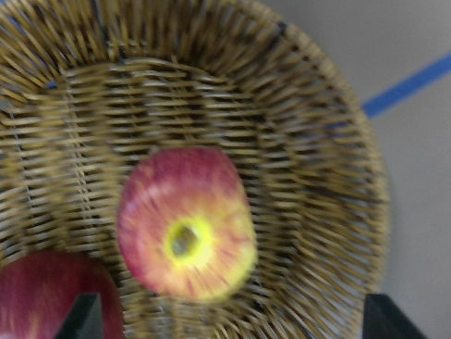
width of the apple at (186, 232) in cm? Spell it out. Six centimetres
Is it the wicker basket or the apple at (186, 232) that's closer to the camera? The apple
